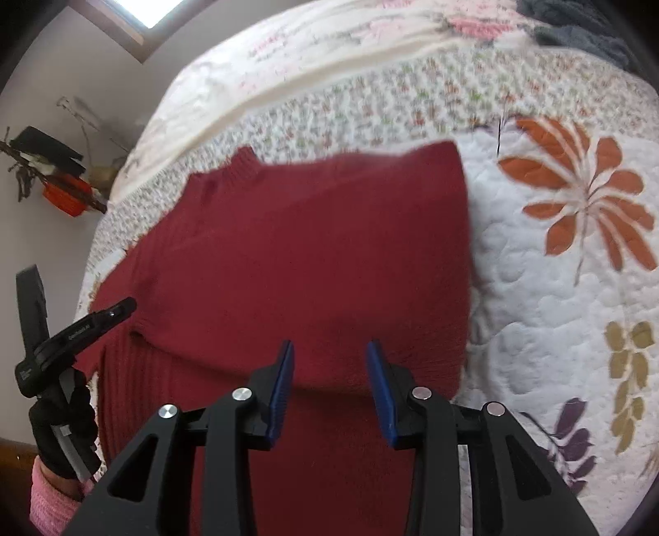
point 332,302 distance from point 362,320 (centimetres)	2.4
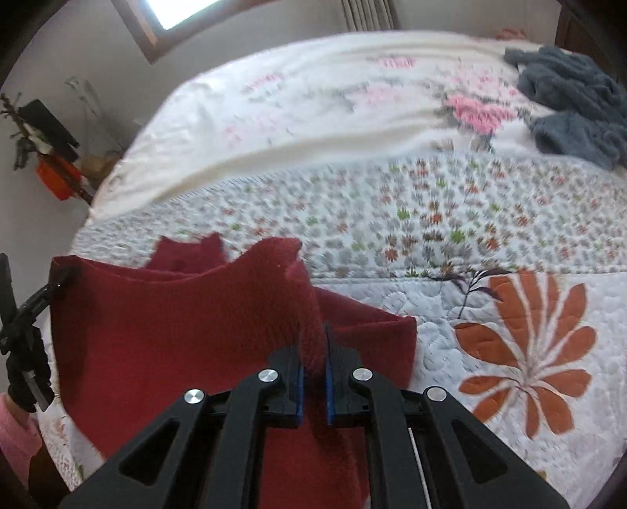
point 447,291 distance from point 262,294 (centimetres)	14.6
